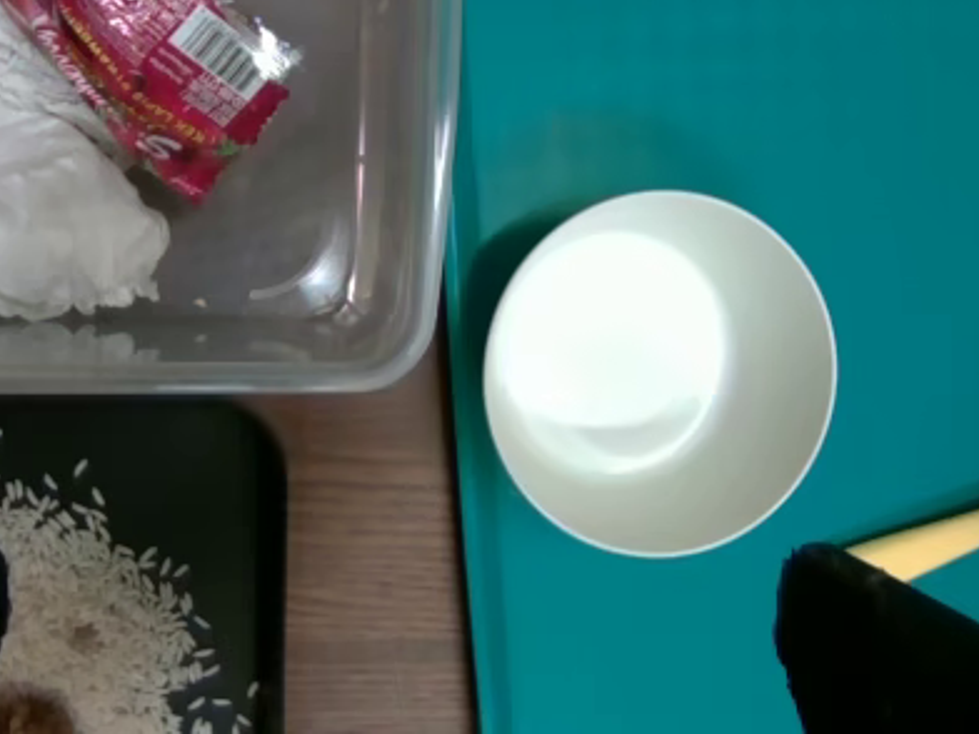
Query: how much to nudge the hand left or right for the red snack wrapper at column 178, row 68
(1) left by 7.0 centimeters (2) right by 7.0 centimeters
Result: (1) left by 7.0 centimeters
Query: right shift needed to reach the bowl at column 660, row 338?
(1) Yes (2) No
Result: (1) Yes
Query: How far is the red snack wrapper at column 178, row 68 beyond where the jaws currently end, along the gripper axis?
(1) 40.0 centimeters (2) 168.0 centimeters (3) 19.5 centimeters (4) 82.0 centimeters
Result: (3) 19.5 centimeters
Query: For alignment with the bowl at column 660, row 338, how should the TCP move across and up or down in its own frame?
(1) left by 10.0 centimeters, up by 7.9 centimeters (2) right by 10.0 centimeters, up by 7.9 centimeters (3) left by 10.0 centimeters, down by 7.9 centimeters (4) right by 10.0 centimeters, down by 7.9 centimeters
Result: (4) right by 10.0 centimeters, down by 7.9 centimeters
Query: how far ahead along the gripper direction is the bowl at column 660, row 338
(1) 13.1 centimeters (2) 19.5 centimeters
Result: (2) 19.5 centimeters
